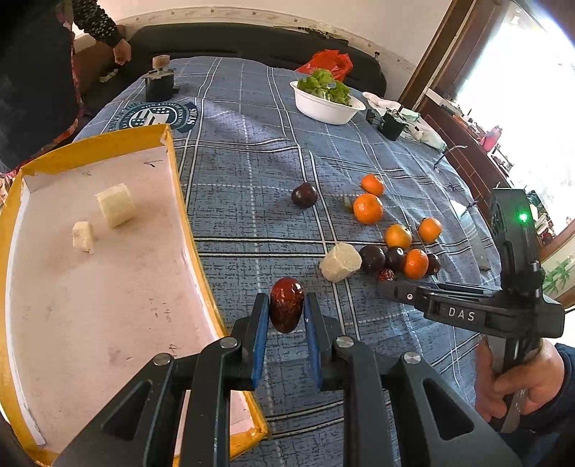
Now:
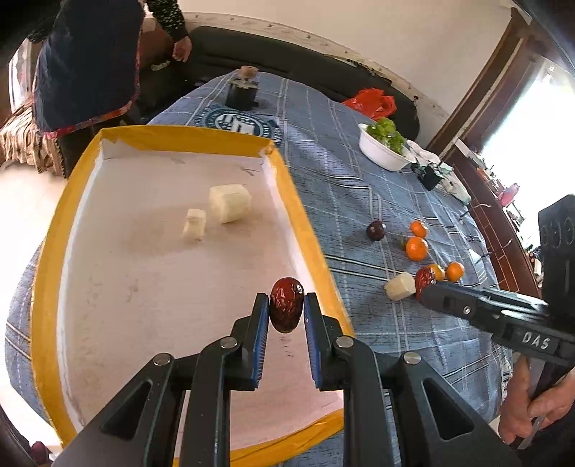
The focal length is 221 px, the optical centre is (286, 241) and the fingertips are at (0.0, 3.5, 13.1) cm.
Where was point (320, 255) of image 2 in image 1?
[189, 243]
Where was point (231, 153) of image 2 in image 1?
[134, 150]
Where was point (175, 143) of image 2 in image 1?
[83, 157]
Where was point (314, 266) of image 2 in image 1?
[191, 256]
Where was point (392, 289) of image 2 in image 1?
[327, 268]
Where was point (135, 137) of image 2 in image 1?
[48, 164]
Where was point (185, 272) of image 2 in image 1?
[84, 283]
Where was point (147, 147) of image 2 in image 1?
[60, 170]
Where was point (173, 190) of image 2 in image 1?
[79, 205]
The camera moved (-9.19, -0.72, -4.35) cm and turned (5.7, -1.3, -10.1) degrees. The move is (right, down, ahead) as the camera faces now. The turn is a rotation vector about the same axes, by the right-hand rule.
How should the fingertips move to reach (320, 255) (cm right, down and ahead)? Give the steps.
Same point in image 1: (189, 243)
Lens distortion: small
Corrected for the turn = (189, 243) rotated by (-5.7, 1.3, 10.1) degrees = (194, 248)
Parallax in x = 194 - 320 = -126 px
Pixels from centre = 194 - 286 = -92 px
Depth = (focal length * move right - pixels from centre * move ahead) / parallax = (221 * (-9.19) - (-92) * (-4.35)) / (-126) = (-2030.99 - 400.2) / (-126) = -2431.19 / (-126) = 19.3 cm
Right of the camera = (x - centre x) * depth / focal length = (320 - 286) * 19.3 / 221 = 3.0 cm
Down from the camera = (y - centre y) * depth / focal length = (255 - 241) * 19.3 / 221 = 1.2 cm
From the fingertips = (right, down, depth) - fingertips = (3.0, 1.2, 19.3) - (0.0, 3.5, 13.1) = (3.0, -2.3, 6.2) cm
Between the fingers? no
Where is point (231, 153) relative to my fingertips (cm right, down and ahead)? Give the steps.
Same point in image 1: (134, 150)
Lens distortion: too large to triangulate
Estimated depth ~ 27.0 cm
Right of the camera ~ -7.3 cm
Down from the camera ~ -11.7 cm
From the fingertips = (right, down, depth) - fingertips = (-7.3, -11.7, 27.0) - (0.0, 3.5, 13.1) = (-7.3, -15.2, 13.9) cm
Between the fingers? no
